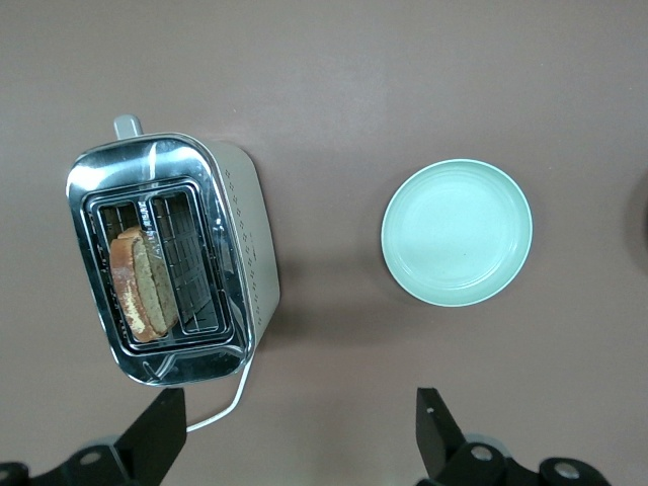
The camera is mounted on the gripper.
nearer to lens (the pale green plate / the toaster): toaster
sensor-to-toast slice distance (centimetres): 34.7
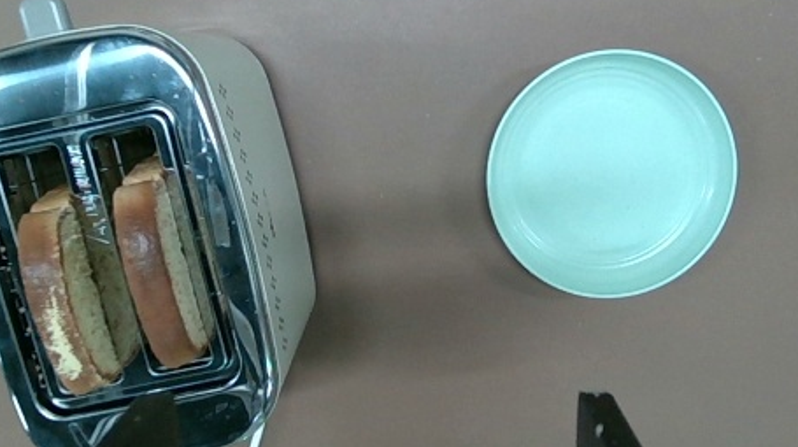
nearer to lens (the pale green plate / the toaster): toaster
